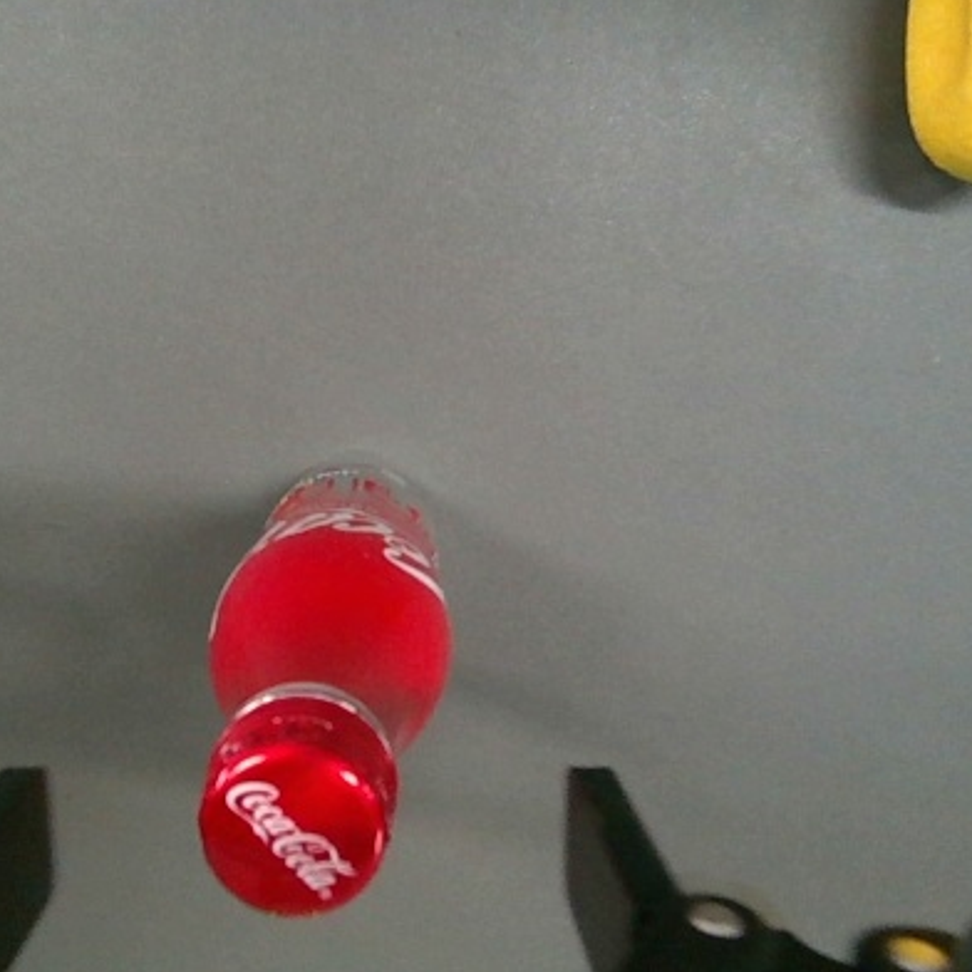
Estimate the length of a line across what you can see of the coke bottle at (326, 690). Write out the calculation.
True span ≈ 4.2 cm
Endpoints: (215, 683), (438, 697)
Span in pixels = √((438 - 215)² + (697 - 683)²) = 223 px
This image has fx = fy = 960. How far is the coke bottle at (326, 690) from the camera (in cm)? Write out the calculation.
Depth = focal length × true span / span in pixels = 960 × 4.2 / 223 = 18.1 cm
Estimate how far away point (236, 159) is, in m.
0.30
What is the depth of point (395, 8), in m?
0.29
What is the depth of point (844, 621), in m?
0.31
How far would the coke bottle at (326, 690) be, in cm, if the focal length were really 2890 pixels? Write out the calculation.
Depth = focal length × true span / span in pixels = 2890 × 4.2 / 223 = 54.4 cm
